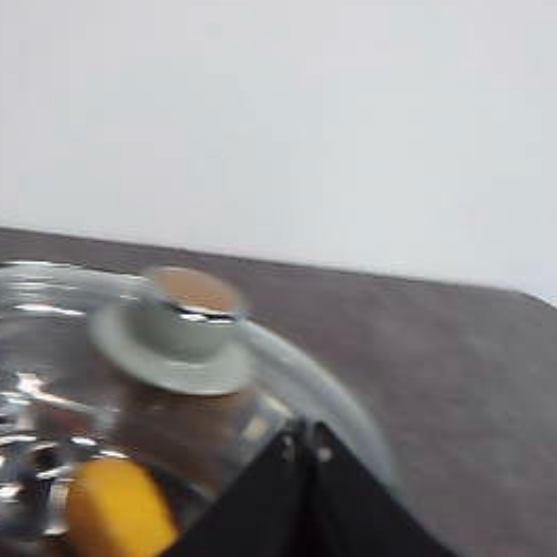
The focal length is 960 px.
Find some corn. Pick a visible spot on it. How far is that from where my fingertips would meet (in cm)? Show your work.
Where the fingertips would meet: pixel (304, 454), depth ≈ 13.3 cm
Corn: pixel (117, 515), depth ≈ 42.3 cm
Forward = object depth − fingertip depth = 42.3 − 13.3 = 29.0 cm
Right of the fingertips ≈ -8.3 cm
Down from the fingertips ≈ 8.6 cm
Straight-line distance = √(forward² + right² + down²) = √(29.0² + (-8.3)² + 8.6²) = 31.4 cm
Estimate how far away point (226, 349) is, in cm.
38.9
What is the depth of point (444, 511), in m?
0.687
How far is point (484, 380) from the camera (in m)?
0.936
